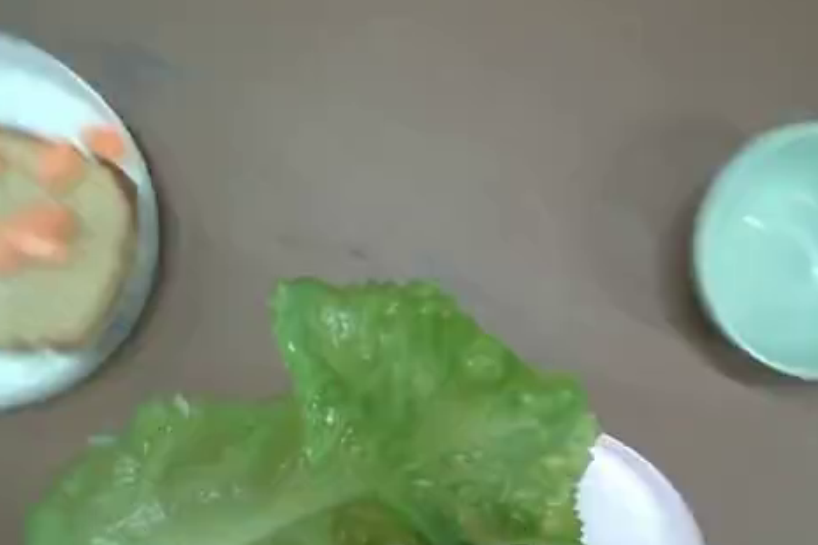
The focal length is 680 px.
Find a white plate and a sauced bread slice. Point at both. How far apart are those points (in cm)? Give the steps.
White plate: pixel (132, 301), depth ≈ 34.4 cm
Sauced bread slice: pixel (13, 248), depth ≈ 32.7 cm
Difference in the image plane ≈ 5.5 cm
Depth difference = 34.4 − 32.7 = 1.7 cm
Distance = √(difference in the image plane² + depth difference²) = √(5.5² + 1.7²) = 5.8 cm
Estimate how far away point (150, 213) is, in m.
0.344
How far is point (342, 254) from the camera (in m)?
0.362
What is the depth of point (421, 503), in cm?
14.5
